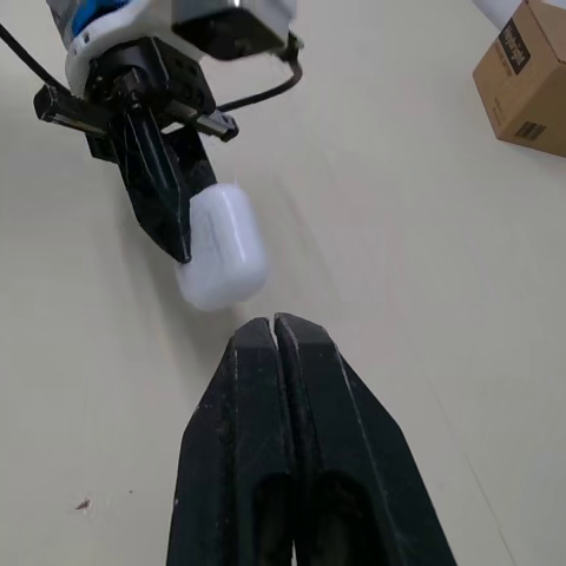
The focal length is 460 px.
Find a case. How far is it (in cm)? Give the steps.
Position in the image: (222, 247)
Opposite edges: (200, 193), (232, 304)
Apparent span = √((232 − 200)² + (304 − 193)²) = 116 px
True span ≈ 5.0 cm
Depth = focal length × true span / apparent span = 460 × 5.0 / 116 = 19.8 cm
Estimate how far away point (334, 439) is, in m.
0.061
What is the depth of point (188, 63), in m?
0.217
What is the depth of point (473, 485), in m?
0.265
